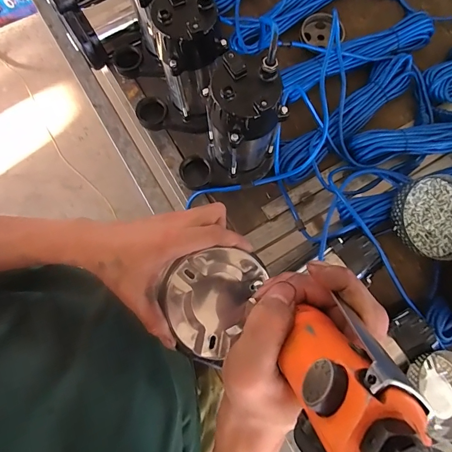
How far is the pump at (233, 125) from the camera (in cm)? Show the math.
Opposite edges: (272, 41), (223, 185)
Physical size ≈ 21.8 cm
Size in the image = √((272 - 223)² + (185 - 41)²) = 152 px
Focal length ≈ 340 px
Distance = focal length · physical size / size in the image = 340 · 21.8 / 152 = 48.8 cm
